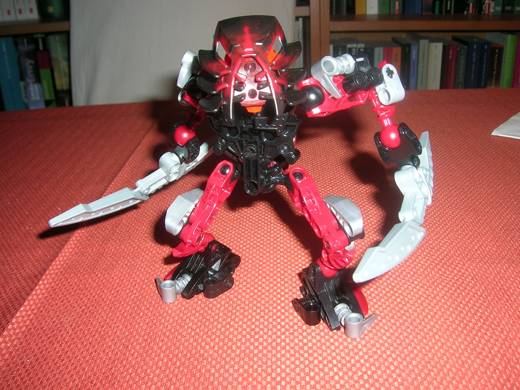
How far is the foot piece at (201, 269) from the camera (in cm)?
25.4
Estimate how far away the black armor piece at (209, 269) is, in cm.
25.4
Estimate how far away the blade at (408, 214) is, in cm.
21.7
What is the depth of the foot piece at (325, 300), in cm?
23.1
